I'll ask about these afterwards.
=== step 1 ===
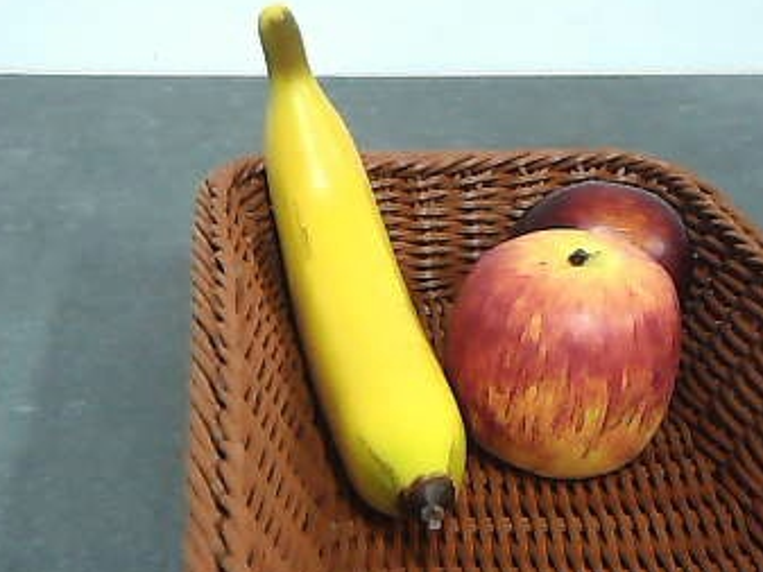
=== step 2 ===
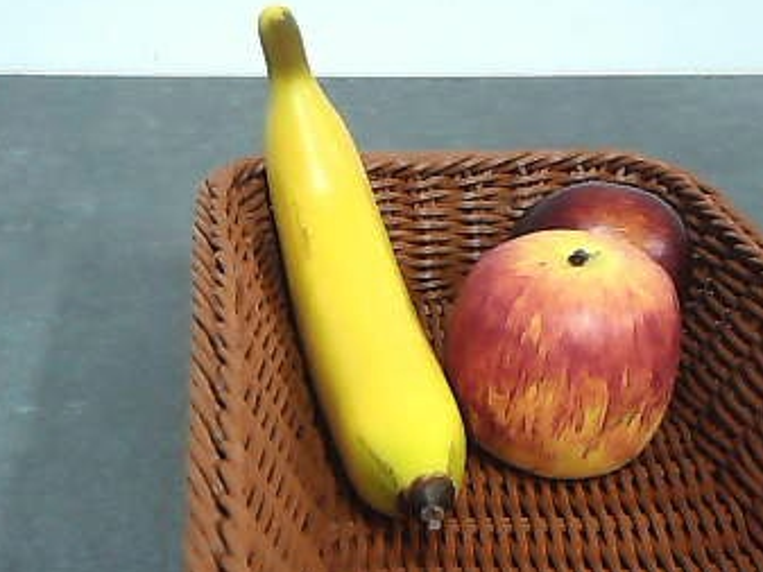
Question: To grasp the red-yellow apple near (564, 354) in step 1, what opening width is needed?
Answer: 6.8 cm or so.

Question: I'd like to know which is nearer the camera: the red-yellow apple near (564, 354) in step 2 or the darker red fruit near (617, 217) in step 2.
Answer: The red-yellow apple is the nearer one.

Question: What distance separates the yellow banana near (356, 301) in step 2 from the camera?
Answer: 32.8 cm from the camera.

